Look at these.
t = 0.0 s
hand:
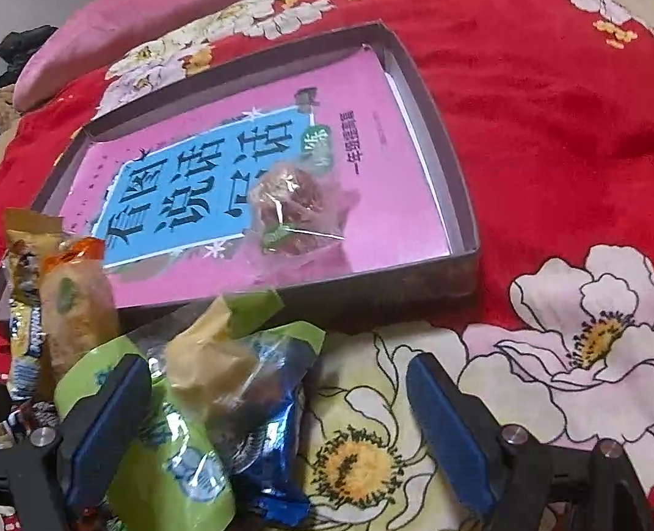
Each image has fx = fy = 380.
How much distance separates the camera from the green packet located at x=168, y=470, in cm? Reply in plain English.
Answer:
9.0 cm from the camera.
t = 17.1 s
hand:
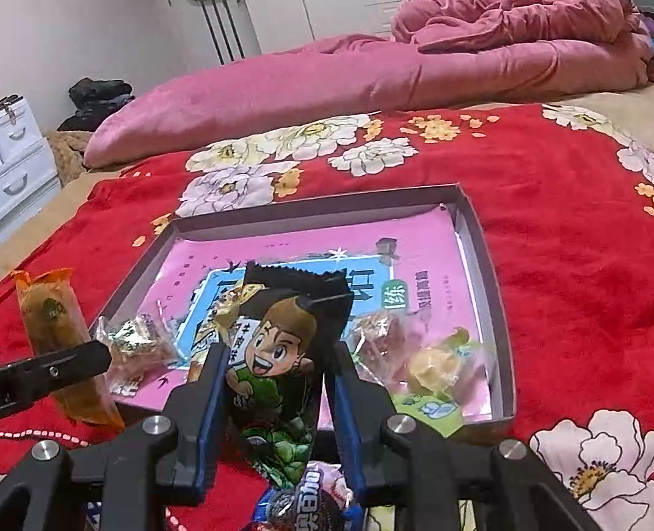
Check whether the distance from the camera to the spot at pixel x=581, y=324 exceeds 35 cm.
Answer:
No.
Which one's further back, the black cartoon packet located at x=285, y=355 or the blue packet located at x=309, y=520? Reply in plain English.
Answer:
That would be the blue packet.
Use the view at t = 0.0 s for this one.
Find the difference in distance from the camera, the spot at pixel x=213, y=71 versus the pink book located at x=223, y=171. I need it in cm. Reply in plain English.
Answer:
by 5.1 cm
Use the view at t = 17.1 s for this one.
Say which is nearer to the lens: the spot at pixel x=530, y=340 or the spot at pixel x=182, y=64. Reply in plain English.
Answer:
Going with the spot at pixel x=530, y=340.
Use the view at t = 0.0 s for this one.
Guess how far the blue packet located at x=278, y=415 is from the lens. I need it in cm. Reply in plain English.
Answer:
Looks like 11.9 cm.
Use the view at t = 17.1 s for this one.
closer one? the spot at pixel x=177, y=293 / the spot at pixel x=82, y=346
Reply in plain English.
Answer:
Pretty sure it's the spot at pixel x=82, y=346.
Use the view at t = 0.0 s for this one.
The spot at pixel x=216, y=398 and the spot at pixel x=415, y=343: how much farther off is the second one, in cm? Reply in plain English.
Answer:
Looks like 3.2 cm.
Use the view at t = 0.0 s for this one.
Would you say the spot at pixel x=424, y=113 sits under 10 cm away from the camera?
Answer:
No.
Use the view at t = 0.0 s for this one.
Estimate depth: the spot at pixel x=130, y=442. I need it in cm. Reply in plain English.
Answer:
It's about 8.4 cm away.
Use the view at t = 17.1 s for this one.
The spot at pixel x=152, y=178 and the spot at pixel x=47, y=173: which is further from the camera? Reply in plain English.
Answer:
The spot at pixel x=47, y=173 is the farther one.
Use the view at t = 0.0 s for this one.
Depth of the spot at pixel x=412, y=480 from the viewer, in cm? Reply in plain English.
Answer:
10.5 cm.
